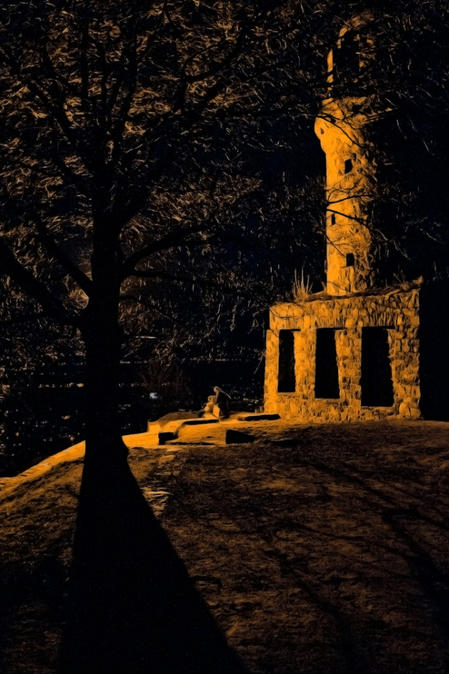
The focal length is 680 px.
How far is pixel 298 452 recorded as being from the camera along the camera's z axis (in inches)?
381

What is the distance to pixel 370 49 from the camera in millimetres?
7536

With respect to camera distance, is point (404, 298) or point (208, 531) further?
point (404, 298)

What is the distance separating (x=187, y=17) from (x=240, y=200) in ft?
7.02

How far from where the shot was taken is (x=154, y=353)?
1089 centimetres

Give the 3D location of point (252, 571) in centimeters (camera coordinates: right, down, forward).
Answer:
(24, 197, 592)

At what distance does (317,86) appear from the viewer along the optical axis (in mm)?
7373

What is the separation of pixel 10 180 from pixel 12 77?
52.5 inches

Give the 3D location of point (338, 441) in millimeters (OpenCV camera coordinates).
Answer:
(1728, 1559, 10398)

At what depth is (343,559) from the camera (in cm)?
598

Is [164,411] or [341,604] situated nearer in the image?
[341,604]

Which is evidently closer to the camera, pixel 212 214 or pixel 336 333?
pixel 212 214

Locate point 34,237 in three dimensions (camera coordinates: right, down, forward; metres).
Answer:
(-2.33, -1.23, 8.28)

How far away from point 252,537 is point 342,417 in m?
9.83

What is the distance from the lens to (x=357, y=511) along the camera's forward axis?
6.98m

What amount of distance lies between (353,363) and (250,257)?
25.7ft

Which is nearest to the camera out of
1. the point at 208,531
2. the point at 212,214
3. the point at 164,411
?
the point at 208,531

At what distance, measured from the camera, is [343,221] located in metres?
15.3

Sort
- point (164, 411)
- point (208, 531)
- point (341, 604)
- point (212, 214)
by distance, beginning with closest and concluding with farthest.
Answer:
point (341, 604) → point (208, 531) → point (212, 214) → point (164, 411)

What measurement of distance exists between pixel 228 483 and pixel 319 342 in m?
9.44

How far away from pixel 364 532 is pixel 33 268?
5.37 meters

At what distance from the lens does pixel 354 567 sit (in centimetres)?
581

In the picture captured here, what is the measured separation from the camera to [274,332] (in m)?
19.1
